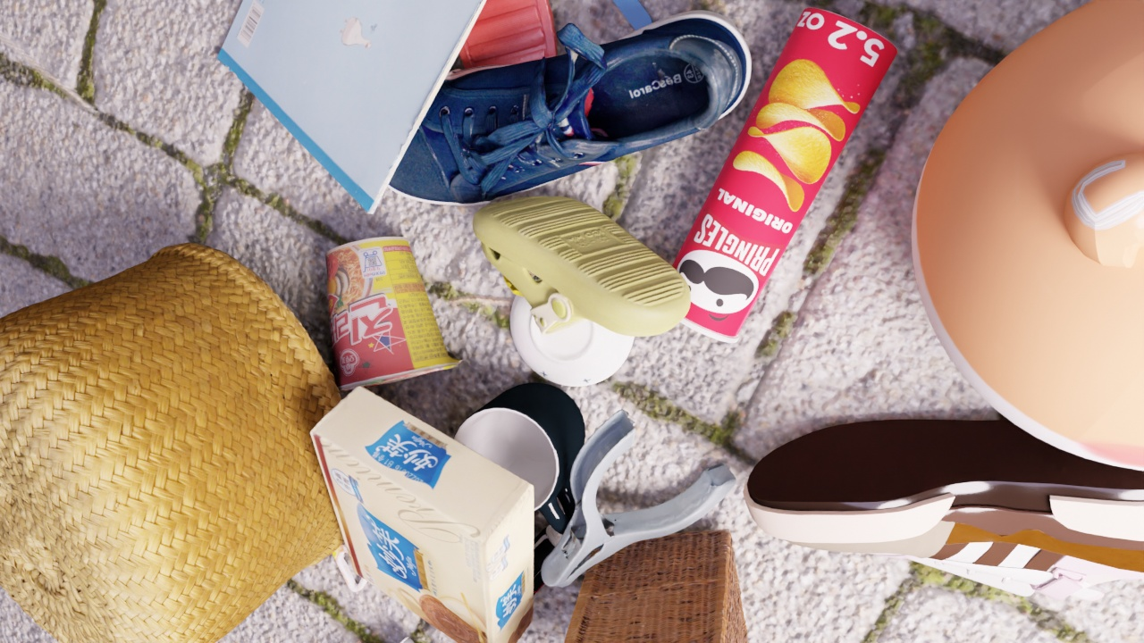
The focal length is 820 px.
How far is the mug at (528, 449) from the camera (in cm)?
64.1
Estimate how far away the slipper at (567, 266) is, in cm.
59.4
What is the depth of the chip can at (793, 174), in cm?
56.8
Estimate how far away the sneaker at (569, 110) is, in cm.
56.6
